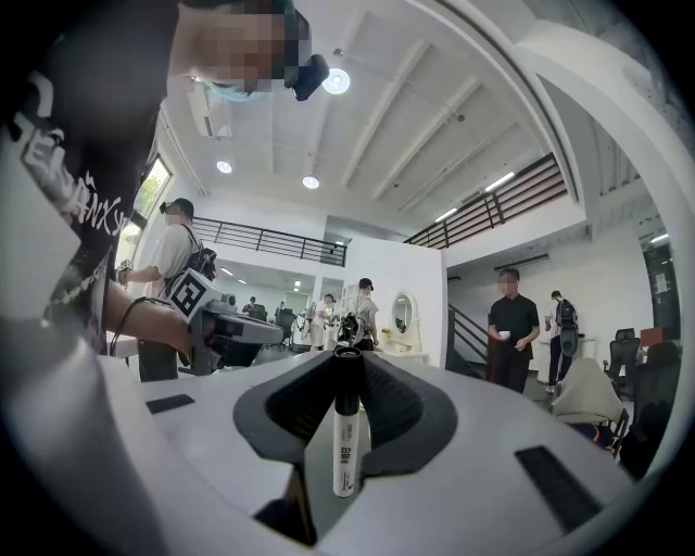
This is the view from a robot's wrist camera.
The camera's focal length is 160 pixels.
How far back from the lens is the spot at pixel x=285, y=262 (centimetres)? ~493.6 centimetres
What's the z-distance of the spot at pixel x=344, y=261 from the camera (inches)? ~213.8 inches
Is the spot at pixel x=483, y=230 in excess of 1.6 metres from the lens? yep
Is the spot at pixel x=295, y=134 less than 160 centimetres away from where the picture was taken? nope
